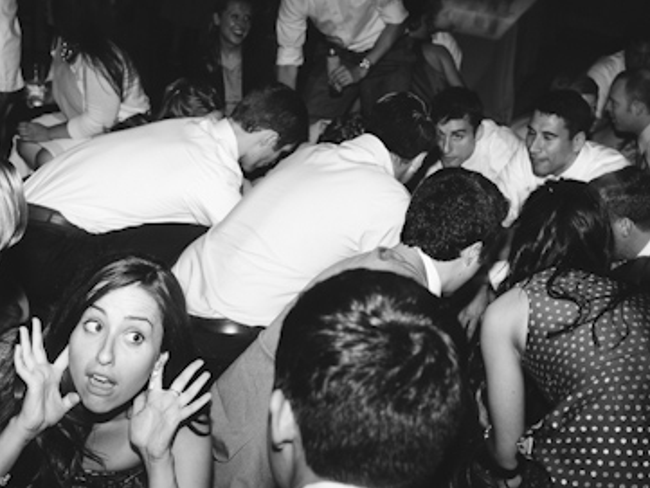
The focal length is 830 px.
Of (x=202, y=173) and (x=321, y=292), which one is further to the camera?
(x=202, y=173)

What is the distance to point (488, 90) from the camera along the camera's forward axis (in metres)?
6.35

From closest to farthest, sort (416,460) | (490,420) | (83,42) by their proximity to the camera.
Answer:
(416,460)
(490,420)
(83,42)

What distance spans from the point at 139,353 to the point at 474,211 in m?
1.00

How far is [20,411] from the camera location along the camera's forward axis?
1840 millimetres

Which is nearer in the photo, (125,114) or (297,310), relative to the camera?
(297,310)

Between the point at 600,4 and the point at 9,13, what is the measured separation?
8221 millimetres

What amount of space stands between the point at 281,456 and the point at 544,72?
25.1 ft

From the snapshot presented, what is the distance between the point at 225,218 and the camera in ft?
9.24

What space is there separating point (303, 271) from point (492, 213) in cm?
67

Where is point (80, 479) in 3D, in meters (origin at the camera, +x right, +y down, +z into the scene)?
(-0.59, 0.57, 2.02)

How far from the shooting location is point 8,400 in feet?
6.69

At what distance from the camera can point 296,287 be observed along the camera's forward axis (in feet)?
9.05

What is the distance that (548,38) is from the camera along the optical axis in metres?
8.50

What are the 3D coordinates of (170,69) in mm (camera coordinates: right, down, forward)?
(-1138, -1283, 6091)

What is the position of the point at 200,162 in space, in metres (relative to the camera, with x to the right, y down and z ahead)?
(-0.44, -0.29, 2.97)

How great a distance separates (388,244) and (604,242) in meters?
0.70

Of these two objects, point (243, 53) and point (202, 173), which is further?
point (243, 53)

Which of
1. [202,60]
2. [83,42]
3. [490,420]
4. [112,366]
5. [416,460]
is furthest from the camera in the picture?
[202,60]

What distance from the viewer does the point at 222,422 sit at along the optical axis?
2.10m

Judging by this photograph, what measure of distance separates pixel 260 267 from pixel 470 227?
740mm

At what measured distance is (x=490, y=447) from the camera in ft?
7.69

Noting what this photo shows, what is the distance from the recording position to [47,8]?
5.15m
